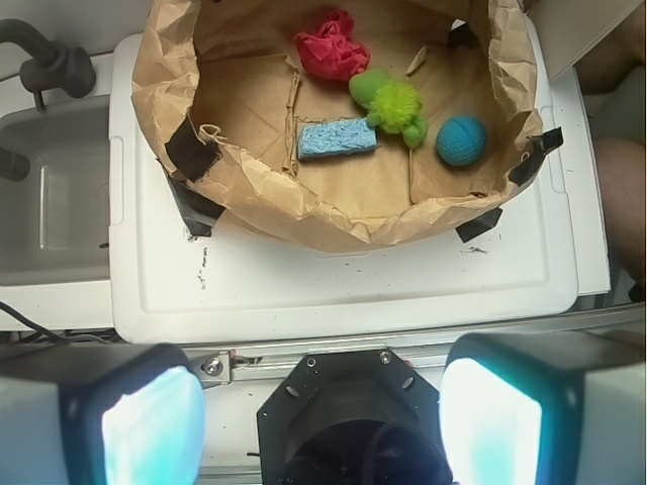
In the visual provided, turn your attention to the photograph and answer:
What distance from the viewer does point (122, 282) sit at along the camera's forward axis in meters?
0.294

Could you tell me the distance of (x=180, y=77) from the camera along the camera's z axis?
19.8cm

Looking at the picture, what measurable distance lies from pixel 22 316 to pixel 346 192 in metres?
0.329

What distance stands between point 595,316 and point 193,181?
35.5 centimetres

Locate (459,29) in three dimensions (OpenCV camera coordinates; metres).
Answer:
(0.133, -0.191, 0.277)

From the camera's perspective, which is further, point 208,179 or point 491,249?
point 491,249

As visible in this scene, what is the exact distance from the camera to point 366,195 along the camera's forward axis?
0.292 m

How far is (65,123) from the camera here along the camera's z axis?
32.8cm

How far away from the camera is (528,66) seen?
0.664 ft

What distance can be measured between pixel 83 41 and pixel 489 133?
39.5cm

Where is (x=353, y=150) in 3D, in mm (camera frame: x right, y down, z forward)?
(39, -83, 282)

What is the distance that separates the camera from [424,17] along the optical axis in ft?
0.920

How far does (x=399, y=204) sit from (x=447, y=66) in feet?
0.437

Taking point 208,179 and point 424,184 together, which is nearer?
point 208,179

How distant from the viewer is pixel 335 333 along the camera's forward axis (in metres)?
0.284

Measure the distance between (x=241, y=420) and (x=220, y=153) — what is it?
22.5cm

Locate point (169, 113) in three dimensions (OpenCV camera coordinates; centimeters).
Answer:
(-7.7, -7.5, 18.2)

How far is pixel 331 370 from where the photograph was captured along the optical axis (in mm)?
250

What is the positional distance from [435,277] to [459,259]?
2.7 centimetres

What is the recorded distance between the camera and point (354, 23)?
290 millimetres

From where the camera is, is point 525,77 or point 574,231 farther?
point 574,231
